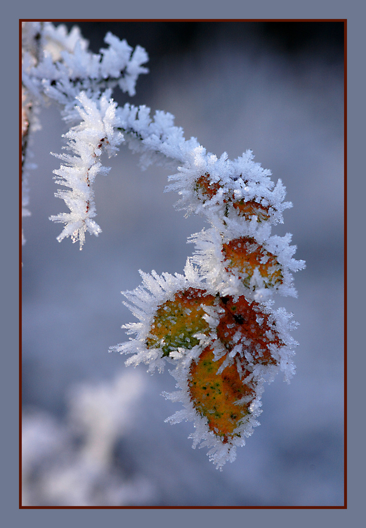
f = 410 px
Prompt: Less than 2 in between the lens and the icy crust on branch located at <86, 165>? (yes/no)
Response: No.

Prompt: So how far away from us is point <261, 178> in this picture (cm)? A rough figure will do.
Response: 10 cm.

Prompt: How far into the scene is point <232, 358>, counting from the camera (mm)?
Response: 88 mm.

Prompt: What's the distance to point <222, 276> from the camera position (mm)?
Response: 85 mm.

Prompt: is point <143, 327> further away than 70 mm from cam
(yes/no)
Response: Yes.

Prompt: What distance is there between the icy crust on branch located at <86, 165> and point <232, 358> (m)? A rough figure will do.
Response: 0.05 m.

